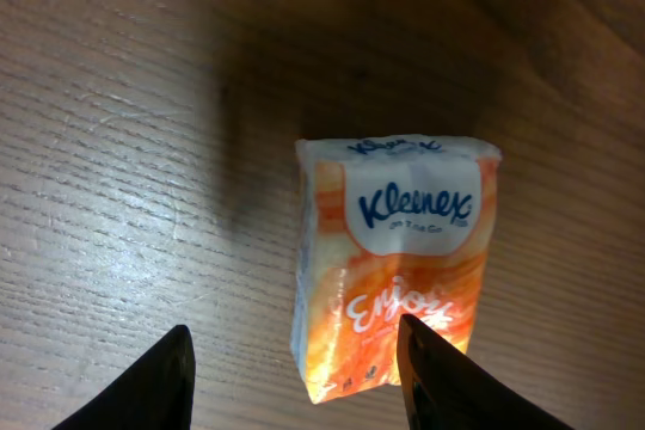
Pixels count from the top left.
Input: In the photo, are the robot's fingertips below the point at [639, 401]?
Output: No.
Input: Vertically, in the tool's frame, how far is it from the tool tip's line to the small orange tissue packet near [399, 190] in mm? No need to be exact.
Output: Relative to where the jaws point in the wrist view, the small orange tissue packet is 39 mm up.
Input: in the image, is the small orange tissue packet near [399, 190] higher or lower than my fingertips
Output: In the image, the small orange tissue packet near [399, 190] appears higher than the fingertips.
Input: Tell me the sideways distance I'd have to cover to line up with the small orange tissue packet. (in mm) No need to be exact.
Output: Relative to the jaws, the side-to-side position of the small orange tissue packet is 26 mm right.
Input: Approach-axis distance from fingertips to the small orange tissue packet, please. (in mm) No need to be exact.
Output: In the gripper's forward direction, the gap from the tips to the small orange tissue packet measures 10 mm.
